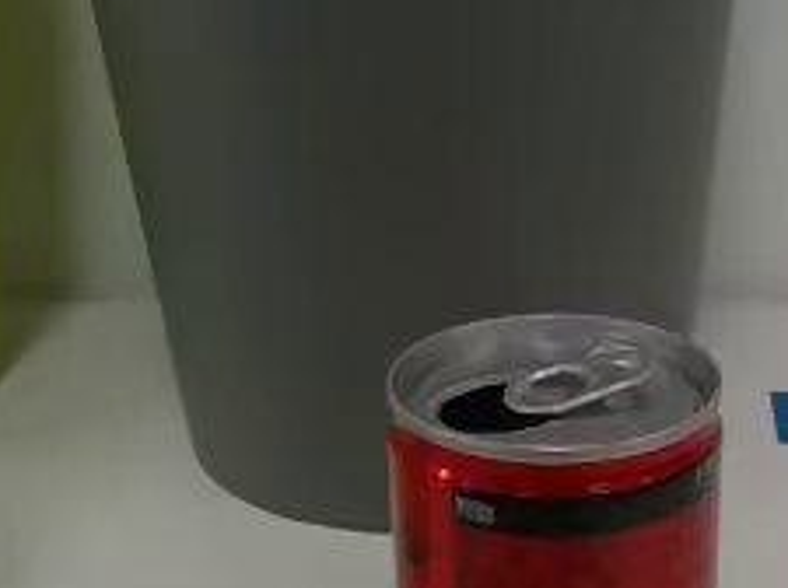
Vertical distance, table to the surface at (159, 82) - 12.4 centimeters
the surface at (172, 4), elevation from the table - 14.4 centimeters
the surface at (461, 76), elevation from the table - 12.8 centimeters
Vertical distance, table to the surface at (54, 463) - 0.0 centimeters
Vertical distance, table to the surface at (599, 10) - 14.1 centimeters
